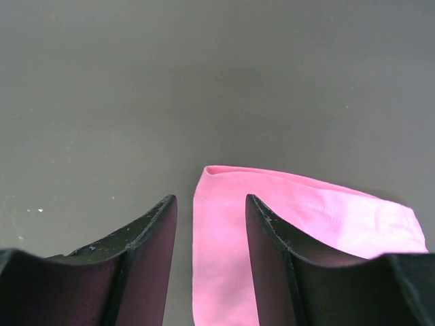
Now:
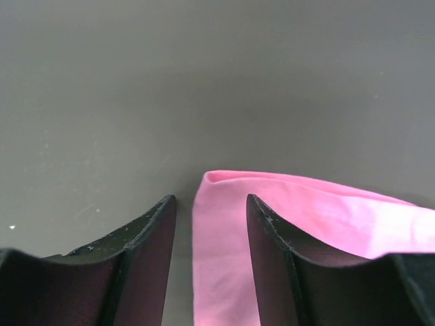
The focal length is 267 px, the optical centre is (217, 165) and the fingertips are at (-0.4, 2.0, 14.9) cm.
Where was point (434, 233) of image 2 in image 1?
[393, 222]
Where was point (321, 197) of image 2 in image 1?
[300, 190]
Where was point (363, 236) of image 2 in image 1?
[336, 223]
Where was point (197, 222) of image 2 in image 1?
[197, 213]
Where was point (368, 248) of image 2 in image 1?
[340, 233]
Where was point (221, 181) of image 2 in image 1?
[218, 174]
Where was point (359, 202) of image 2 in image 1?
[332, 194]
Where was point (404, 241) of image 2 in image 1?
[370, 228]
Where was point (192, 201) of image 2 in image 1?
[193, 192]
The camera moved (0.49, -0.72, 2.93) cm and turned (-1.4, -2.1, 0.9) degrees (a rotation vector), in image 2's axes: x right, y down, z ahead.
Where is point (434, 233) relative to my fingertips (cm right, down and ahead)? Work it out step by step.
Match in image 1: (393, 222)
Lens distortion: small
Corrected for the turn = (393, 222) rotated by (1.4, 2.1, -0.9) degrees = (407, 214)
Parallax in x = 407 - 434 = -27 px
Pixels from centre = 407 - 217 = 190 px
Depth = (focal length × move right - pixels from centre × move ahead) / parallax = (267 × 0.49 - 190 × 2.93) / (-27) = (130.83 - 556.7) / (-27) = -425.87 / (-27) = 15.8 cm
Right of the camera ≈ 13.0 cm
Down from the camera ≈ 4.1 cm
Offset = (right, down, depth) - fingertips = (13.0, 4.1, 15.8) - (-0.4, 2.0, 14.9) = (13.4, 2.1, 0.9) cm
Would closing now pinch that exact spot? no
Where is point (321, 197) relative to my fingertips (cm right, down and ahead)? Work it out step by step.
Match in image 1: (300, 190)
Lens distortion: small
Corrected for the turn = (300, 190) rotated by (1.4, 2.1, -0.9) degrees = (311, 182)
Parallax in y = 182 - 197 = -15 px
Pixels from centre = 182 - 165 = 17 px
Depth = (focal length × move down - pixels from centre × move ahead) / parallax = (267 × (-0.72) - 17 × 2.93) / (-15) = (-192.24 - 49.81) / (-15) = -242.05 / (-15) = 16.1 cm
Right of the camera = (x - centre x) × depth / focal length = (321 - 217) × 16.1 / 267 = 6.3 cm
Down from the camera = (y - centre y) × depth / focal length = (197 - 165) × 16.1 / 267 = 1.9 cm
Offset = (right, down, depth) - fingertips = (6.3, 1.9, 16.1) - (-0.4, 2.0, 14.9) = (6.7, -0.1, 1.2) cm
Would closing now pinch that exact spot? no
